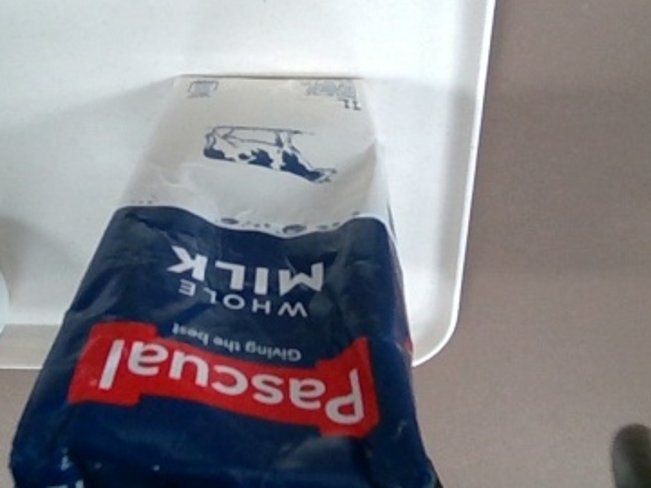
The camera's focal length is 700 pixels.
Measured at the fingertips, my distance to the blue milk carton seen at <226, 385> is 5.1 cm.
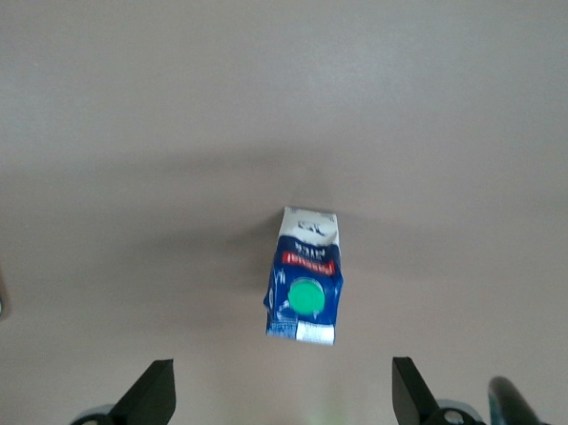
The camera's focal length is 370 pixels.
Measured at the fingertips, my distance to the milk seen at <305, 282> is 18.8 cm.
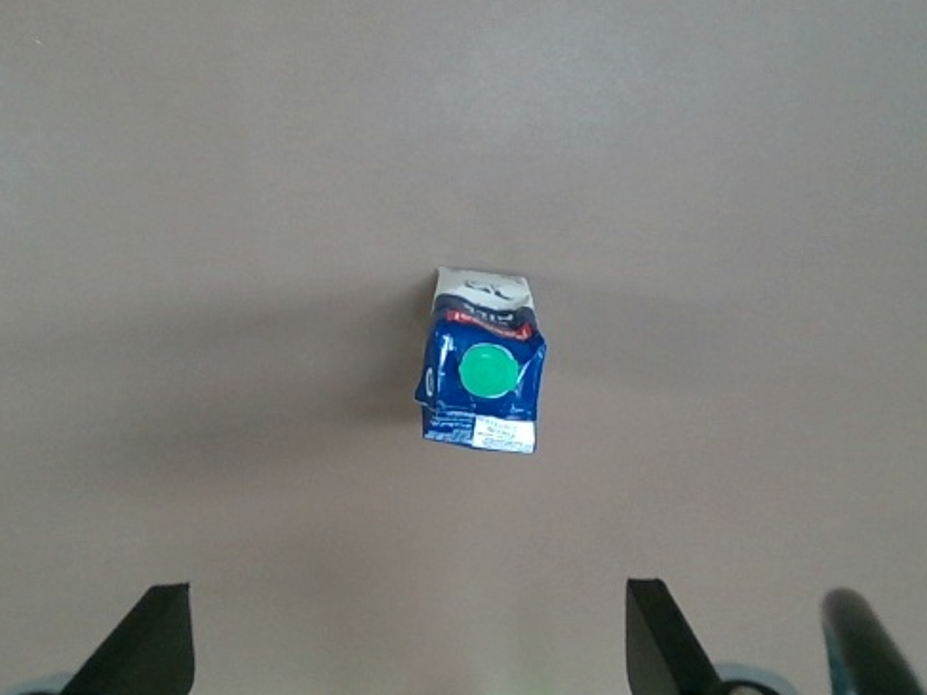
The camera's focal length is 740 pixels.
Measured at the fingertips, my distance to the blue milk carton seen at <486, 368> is 27.6 cm.
